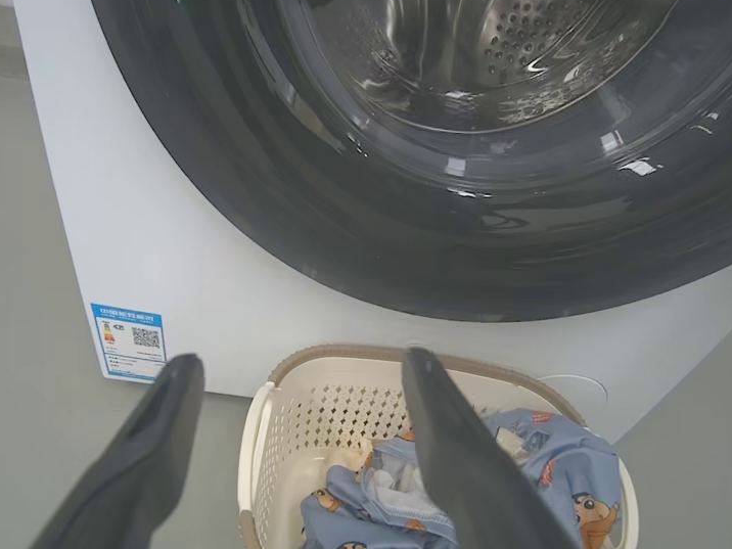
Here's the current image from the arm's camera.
### distance the washing machine at x=113, y=227 and pixel x=472, y=383
Use mm. Format: JSON
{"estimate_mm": 349}

### Estimate depth: the washing machine at x=113, y=227. Use mm. Format: JSON
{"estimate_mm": 390}

### How far away does pixel x=608, y=422 sit from the point where this was shot? Use mm. Format: JSON
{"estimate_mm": 576}

### Looking at this photo, what's the depth of pixel x=472, y=383? Use mm. Format: JSON
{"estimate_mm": 498}

### Tell me how far into the scene pixel x=351, y=532 sits, measured from the camera. Use mm. Format: JSON
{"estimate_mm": 407}

### For this image, is the camera closer to pixel x=636, y=59 or not, when compared with pixel x=655, y=424? Format: JSON
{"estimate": true}

